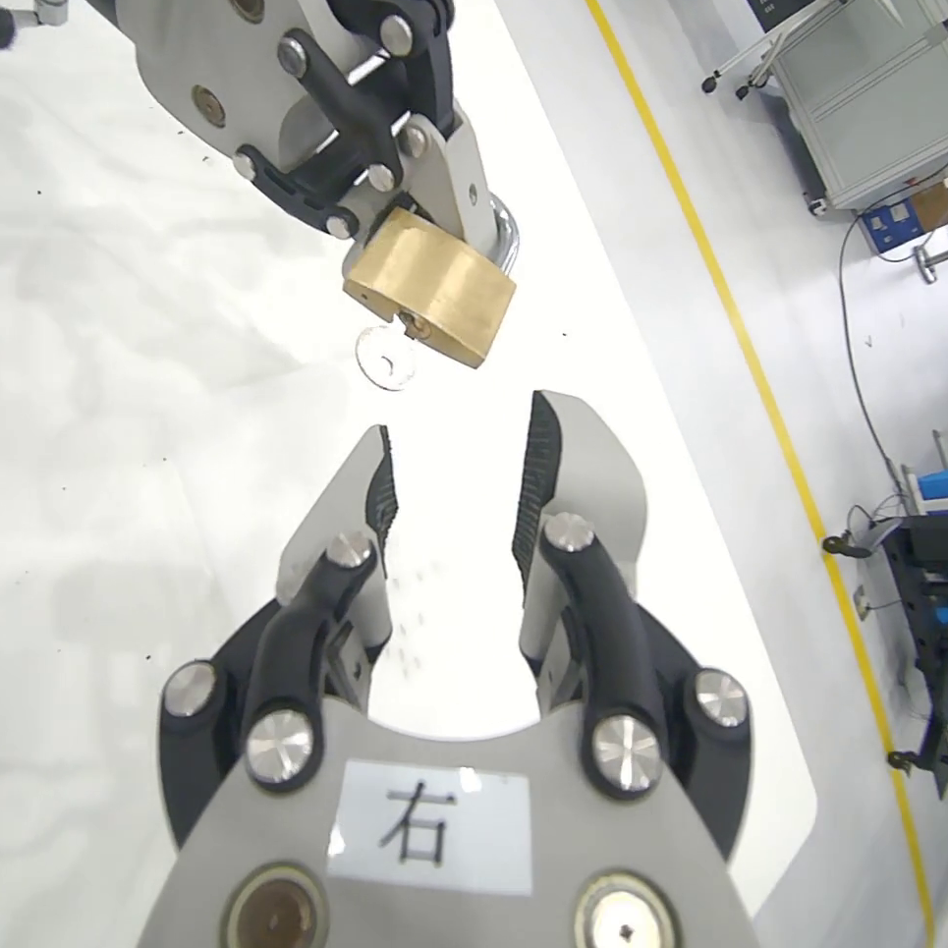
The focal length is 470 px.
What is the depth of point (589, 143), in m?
1.821
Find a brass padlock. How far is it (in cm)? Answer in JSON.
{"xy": [430, 286], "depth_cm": 13.2}
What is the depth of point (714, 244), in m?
2.057
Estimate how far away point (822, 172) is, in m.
2.650
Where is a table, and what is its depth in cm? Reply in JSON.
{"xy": [47, 347], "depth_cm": 25.4}
